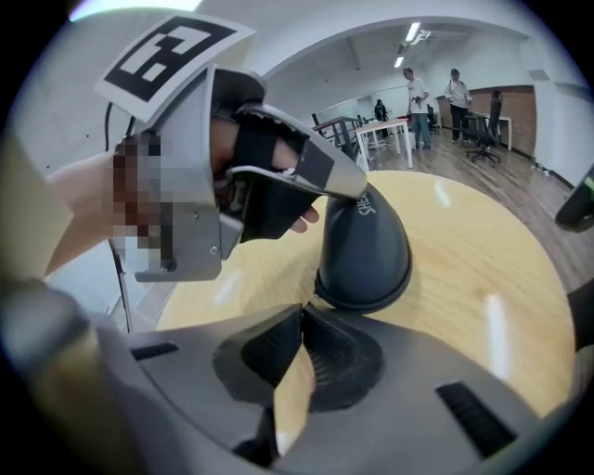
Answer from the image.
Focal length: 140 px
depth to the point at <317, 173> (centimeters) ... 9.3
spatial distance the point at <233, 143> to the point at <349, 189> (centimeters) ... 9.0
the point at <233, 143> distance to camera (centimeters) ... 7.1
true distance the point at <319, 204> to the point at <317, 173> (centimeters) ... 17.8
